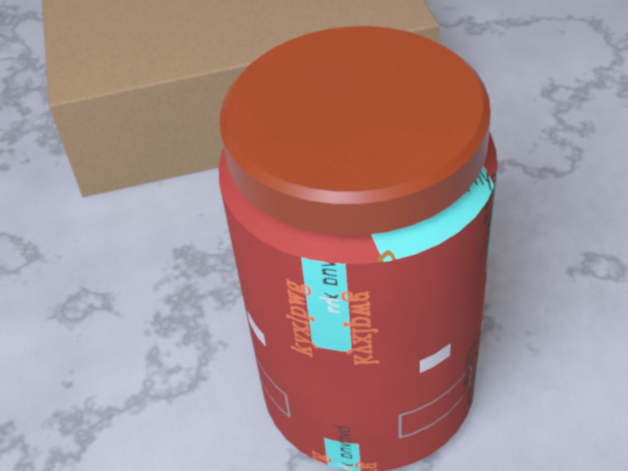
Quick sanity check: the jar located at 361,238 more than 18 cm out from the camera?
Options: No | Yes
Yes
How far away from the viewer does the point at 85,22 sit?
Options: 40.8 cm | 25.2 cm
40.8 cm
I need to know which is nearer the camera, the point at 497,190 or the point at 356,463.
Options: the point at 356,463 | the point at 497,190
the point at 356,463
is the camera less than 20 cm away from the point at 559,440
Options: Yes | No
No
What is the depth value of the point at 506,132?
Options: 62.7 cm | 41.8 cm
41.8 cm
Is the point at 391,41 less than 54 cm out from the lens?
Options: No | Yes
Yes
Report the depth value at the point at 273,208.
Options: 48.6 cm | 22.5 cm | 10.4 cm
22.5 cm
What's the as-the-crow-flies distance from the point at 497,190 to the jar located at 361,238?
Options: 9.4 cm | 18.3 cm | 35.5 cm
18.3 cm
